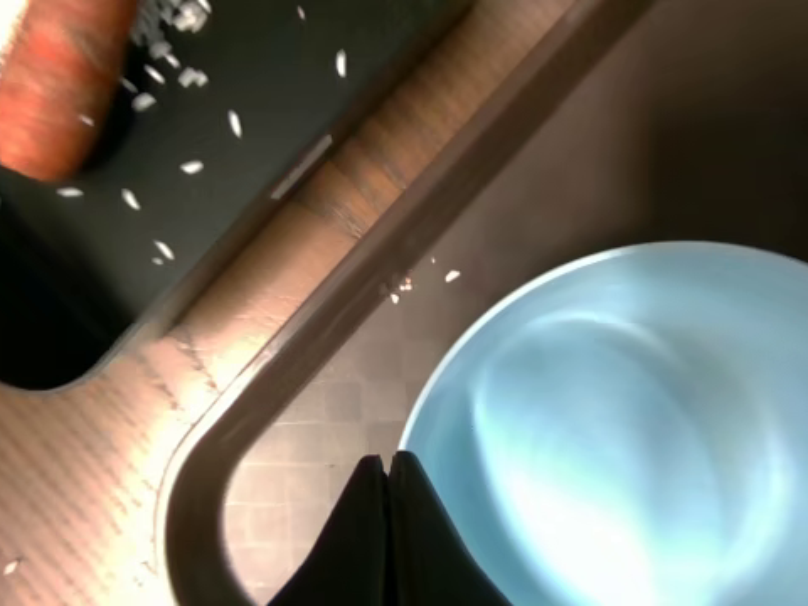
How far does the hand have to reach forward to get level with the black tray near <36, 280>? Answer in centimeters. Digits only.
Answer:
9
How far would the fingers have to move in a straight line to touch the carrot near <59, 81>? Answer in centimeters. Digits only.
Answer:
14
how far sideways is the black tray near <36, 280> from the tool tip
Answer in centimeters.
Answer:
11 to the left
